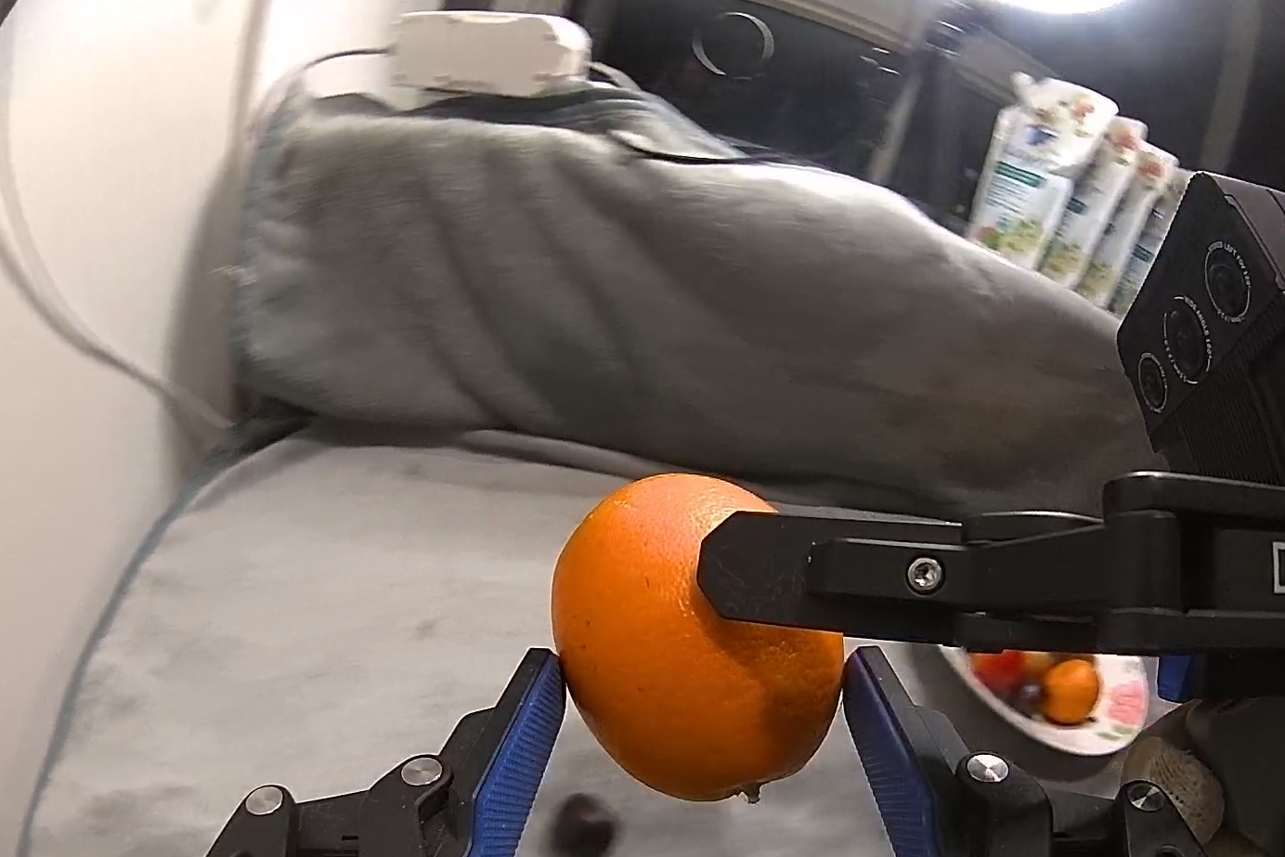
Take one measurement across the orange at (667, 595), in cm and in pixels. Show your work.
Real size ≈ 6.9 cm
Opposite edges: (612, 493), (770, 783)
Size in the image = √((770 − 612)² + (783 − 493)²) = 330 px
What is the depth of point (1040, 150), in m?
0.41
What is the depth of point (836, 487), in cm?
38.3
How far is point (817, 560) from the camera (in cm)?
8.7
